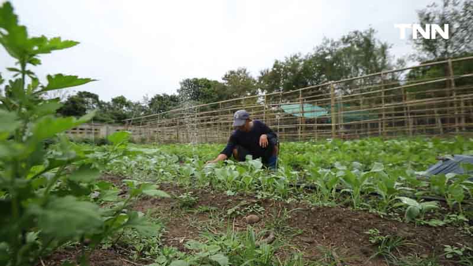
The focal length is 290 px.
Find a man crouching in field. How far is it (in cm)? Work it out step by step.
Location: (250, 141)
Opposite edges: (230, 135), (277, 150)
Size in the image = √((277 - 230)² + (150 - 135)²) = 49 px
Physical size ≈ 78.0 cm
Depth = focal length · physical size / size in the image = 290 · 78.0 / 49 = 461.6 cm
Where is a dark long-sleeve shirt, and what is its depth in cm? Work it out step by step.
Location: (252, 140)
Opposite edges: (220, 152), (277, 136)
Size in the image = √((277 - 220)² + (152 - 136)²) = 59 px
Physical size ≈ 95.1 cm
Depth = focal length · physical size / size in the image = 290 · 95.1 / 59 = 467.4 cm
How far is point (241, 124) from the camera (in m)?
4.40
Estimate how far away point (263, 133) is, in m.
4.71
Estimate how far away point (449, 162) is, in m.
3.09
